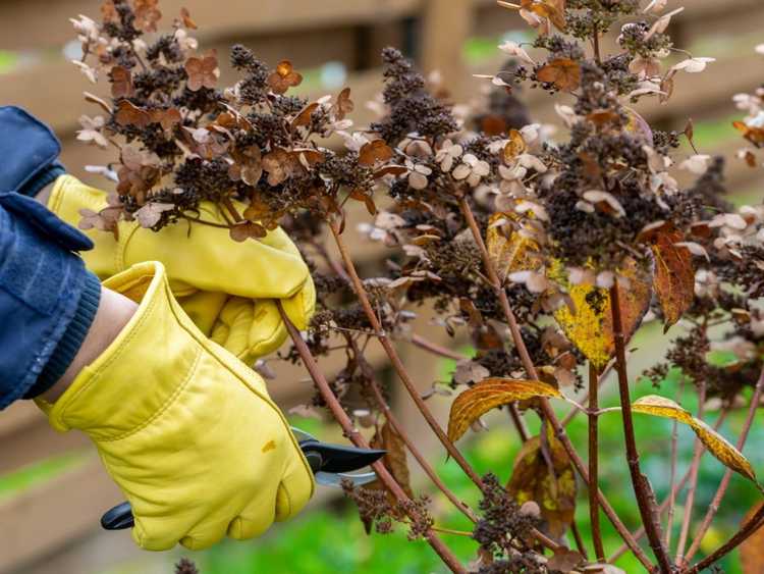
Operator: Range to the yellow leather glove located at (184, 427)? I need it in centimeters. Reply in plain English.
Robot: From the viewpoint of this photo, the yellow leather glove located at (184, 427) is 107.3 cm away.
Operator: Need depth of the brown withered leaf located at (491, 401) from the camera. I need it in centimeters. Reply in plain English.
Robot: Seen from the camera, the brown withered leaf located at (491, 401) lies at a depth of 103.3 cm.
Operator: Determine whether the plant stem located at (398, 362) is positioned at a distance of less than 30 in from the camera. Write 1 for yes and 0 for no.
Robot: 0
